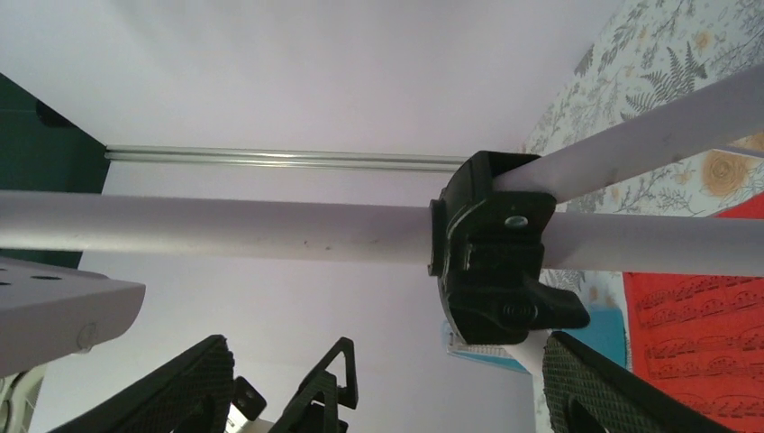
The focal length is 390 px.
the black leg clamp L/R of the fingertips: right
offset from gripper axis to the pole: left: 0.053 m, up: 0.017 m
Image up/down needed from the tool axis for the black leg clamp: up
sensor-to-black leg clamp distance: 0.110 m
